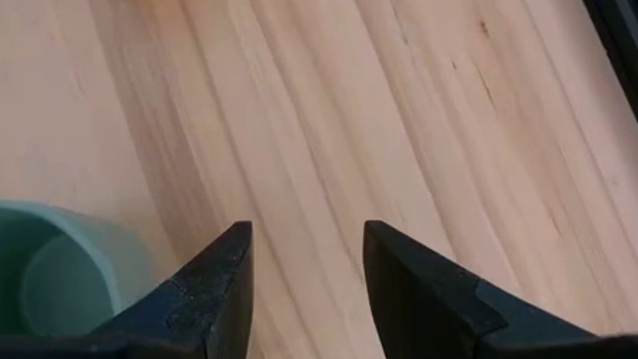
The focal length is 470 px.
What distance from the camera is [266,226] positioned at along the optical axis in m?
0.251

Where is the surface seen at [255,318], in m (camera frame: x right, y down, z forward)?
(-0.034, 0.073, 0.246)

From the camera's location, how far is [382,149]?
264 mm

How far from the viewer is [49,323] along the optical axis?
0.224m

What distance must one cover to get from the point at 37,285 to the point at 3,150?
2.93 inches

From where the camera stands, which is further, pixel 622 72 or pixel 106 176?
pixel 622 72

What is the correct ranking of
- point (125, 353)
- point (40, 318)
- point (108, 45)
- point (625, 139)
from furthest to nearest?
point (625, 139) → point (108, 45) → point (40, 318) → point (125, 353)

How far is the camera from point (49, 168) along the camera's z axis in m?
0.234

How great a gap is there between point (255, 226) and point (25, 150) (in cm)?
13.1

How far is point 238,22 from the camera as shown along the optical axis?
25.7cm

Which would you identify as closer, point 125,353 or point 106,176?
point 125,353

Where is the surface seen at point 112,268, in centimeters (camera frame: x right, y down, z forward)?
(-6.8, 2.9, 14.6)

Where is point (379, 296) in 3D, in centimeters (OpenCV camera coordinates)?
(1.2, 2.3, 9.6)

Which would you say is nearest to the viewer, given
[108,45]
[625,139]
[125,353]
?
[125,353]

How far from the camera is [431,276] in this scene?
0.259 ft

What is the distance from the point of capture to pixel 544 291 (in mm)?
273

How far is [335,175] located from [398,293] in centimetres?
17.3

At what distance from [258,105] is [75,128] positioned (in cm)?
10.1

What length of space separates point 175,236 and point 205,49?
105mm

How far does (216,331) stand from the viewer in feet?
0.212

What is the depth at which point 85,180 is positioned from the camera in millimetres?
237

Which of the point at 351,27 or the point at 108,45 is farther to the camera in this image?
the point at 351,27

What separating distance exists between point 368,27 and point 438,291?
0.221m
